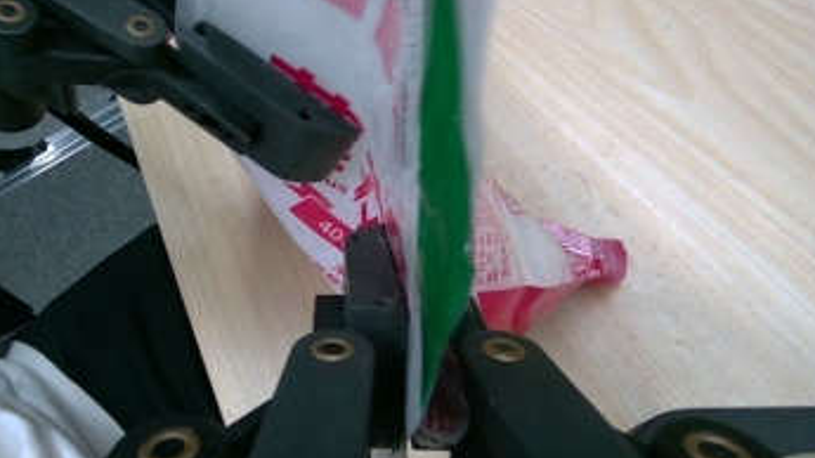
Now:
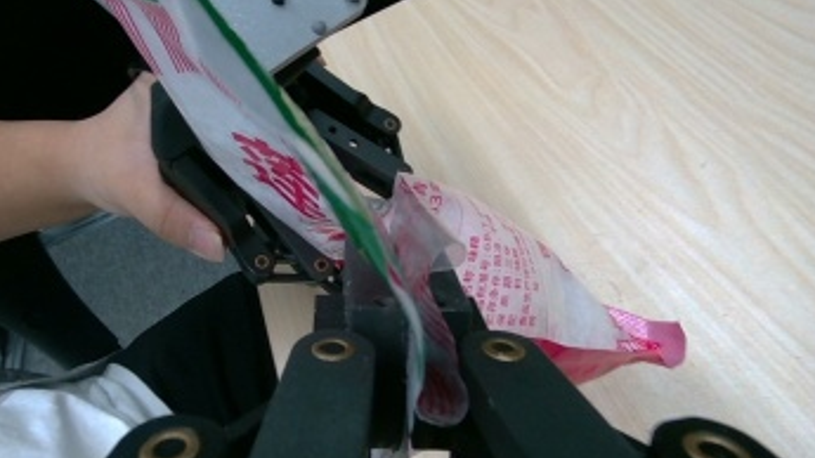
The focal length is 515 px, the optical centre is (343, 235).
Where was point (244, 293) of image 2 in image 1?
[158, 244]
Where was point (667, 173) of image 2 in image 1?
[627, 41]
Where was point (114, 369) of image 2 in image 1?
[17, 348]
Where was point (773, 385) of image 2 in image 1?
[766, 265]
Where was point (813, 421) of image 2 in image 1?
[812, 298]
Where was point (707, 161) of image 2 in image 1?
[670, 23]
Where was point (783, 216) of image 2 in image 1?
[759, 74]
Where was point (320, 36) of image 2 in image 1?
out of view
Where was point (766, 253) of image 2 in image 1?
[745, 119]
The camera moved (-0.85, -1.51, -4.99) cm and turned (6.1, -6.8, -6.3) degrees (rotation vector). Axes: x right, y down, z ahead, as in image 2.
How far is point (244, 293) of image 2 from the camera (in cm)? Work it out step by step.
Same point in image 1: (158, 244)
Lens distortion: small
Without the rotation = (158, 244) rotated by (-6.1, 6.8, 6.3) degrees = (221, 281)
Disparity in x = 221 - 244 = -23 px
Pixels from centre = 221 - 343 = -122 px
Depth = (focal length · move right - pixels from centre · move ahead) / disparity = (515 · (-0.85) - (-122) · (-4.99)) / (-23) = (-437.75 - 608.78) / (-23) = -1046.53 / (-23) = 45.5 cm
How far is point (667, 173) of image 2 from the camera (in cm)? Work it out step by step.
Same point in image 1: (627, 41)
Lens distortion: small
Without the rotation = (627, 41) rotated by (-6.1, 6.8, 6.3) degrees = (720, 126)
Disparity in x = 720 - 667 = 53 px
Pixels from centre = 720 - 343 = 377 px
Depth = (focal length · move right - pixels from centre · move ahead) / disparity = (515 · (-0.85) - 377 · (-4.99)) / 53 = (-437.75 - (-1881.23)) / 53 = 1443.48 / 53 = 27.2 cm
